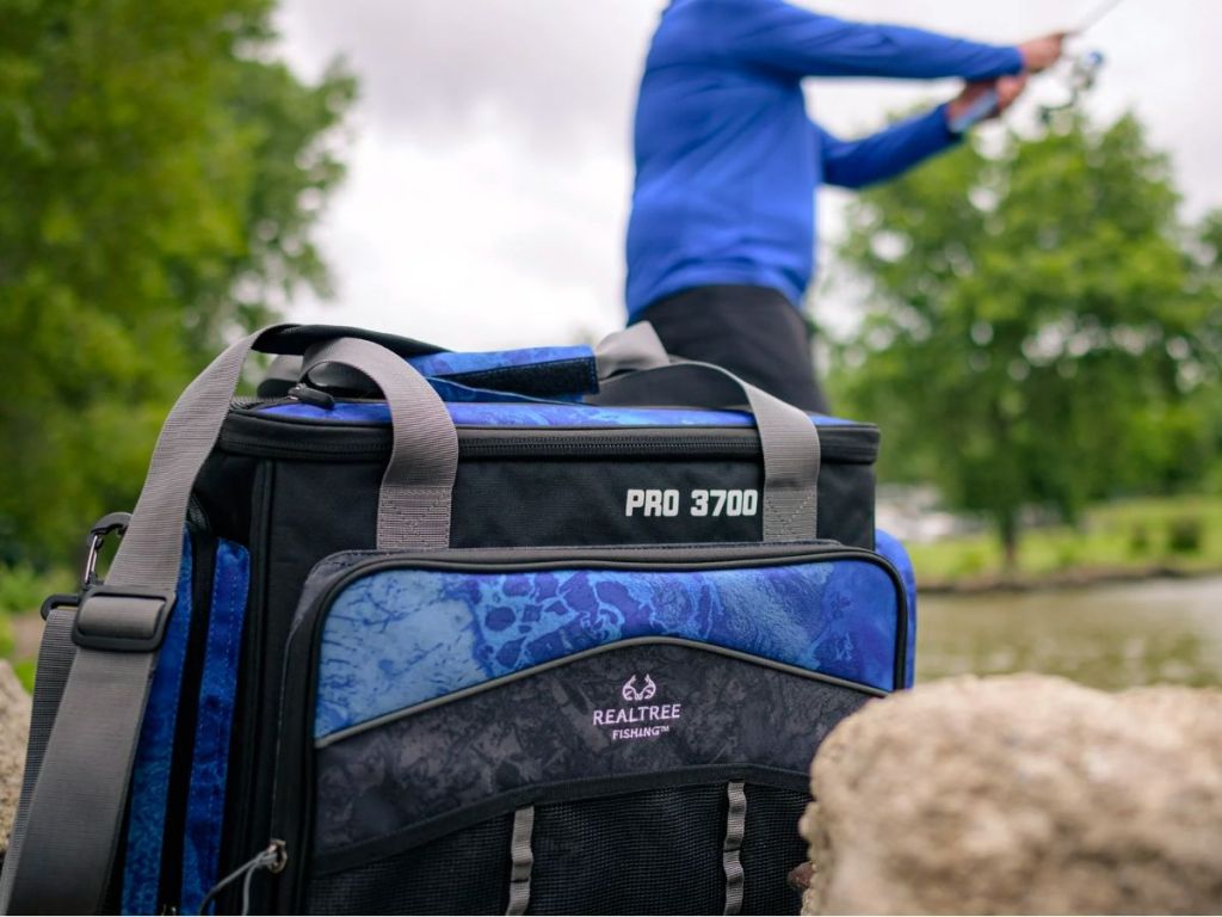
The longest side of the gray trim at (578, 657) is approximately 335 mm.
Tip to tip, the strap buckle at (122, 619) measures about 60 mm.
